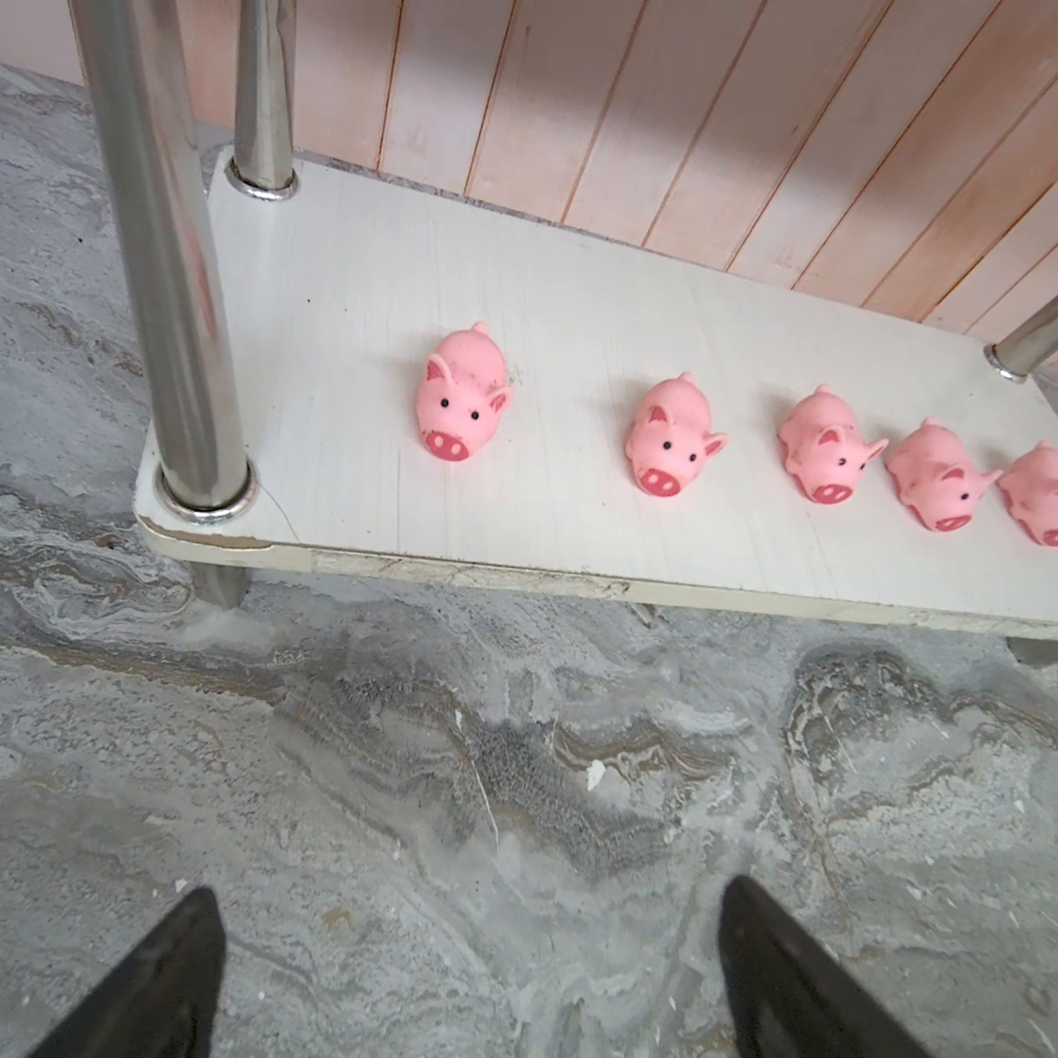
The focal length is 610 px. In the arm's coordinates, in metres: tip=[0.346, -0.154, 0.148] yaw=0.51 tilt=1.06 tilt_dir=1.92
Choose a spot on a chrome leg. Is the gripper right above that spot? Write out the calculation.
Chrome leg: pixel (132, 58)
Spot straight below the gripper: (360, 946)
Offset right in the image ≈ -0.068 m
Offset up in the image ≈ 0.100 m
Image right, in the arm's axes = (cos(yaw), sin(yaw)) = (cos(0.51), sin(0.51)) = (0.873, 0.488)
Image up, in the arm's axes = (-sin(yaw), cos(yaw)) = (-0.488, 0.873)
Move = offset right × image right + offset up × image up = -0.068 × (0.873, 0.488) + 0.100 × (-0.488, 0.873) = (-0.108, 0.054) m
Goal = tip + move = (0.346, -0.154) + (-0.108, 0.054) = (0.238, -0.100) m
Distance to move = √((-0.108)² + 0.054²) = 0.121 m
Lined up (within 0.02 m)? 0.121 ≥ 0.02, so no
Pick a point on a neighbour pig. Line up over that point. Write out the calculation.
Neighbour pig: pixel (942, 485)
Spot straight below the gripper: (360, 946)
Offset right in the image ≈ 0.233 m
Offset up in the image ≈ 0.165 m
Image right, in the arm's axes = (cos(yaw), sin(yaw)) = (cos(0.51), sin(0.51)) = (0.873, 0.488)
Image up, in the arm's axes = (-sin(yaw), cos(yaw)) = (-0.488, 0.873)
Move = offset right × image right + offset up × image up = 0.233 × (0.873, 0.488) + 0.165 × (-0.488, 0.873) = (0.123, 0.258) m
Goal = tip + move = (0.346, -0.154) + (0.123, 0.258) = (0.469, 0.104) m
Distance to move = √(0.123² + 0.258²) = 0.286 m
Lined up to begin with (within 0.02 m)? 0.286 ≥ 0.02, so no
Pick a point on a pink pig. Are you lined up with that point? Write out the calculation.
Pink pig: pixel (461, 397)
Spot straight below the gripper: (360, 946)
Offset right in the image ≈ 0.009 m
Offset up in the image ≈ 0.149 m
Image right, in the arm's axes = (cos(yaw), sin(yaw)) = (cos(0.51), sin(0.51)) = (0.873, 0.488)
Image up, in the arm's axes = (-sin(yaw), cos(yaw)) = (-0.488, 0.873)
Move = offset right × image right + offset up × image up = 0.009 × (0.873, 0.488) + 0.149 × (-0.488, 0.873) = (-0.065, 0.134) m
Goal = tip + move = (0.346, -0.154) + (-0.065, 0.134) = (0.281, -0.020) m
Distance to move = √((-0.065)² + 0.134²) = 0.149 m
Lined up (within 0.02 m)? 0.149 ≥ 0.02, so no
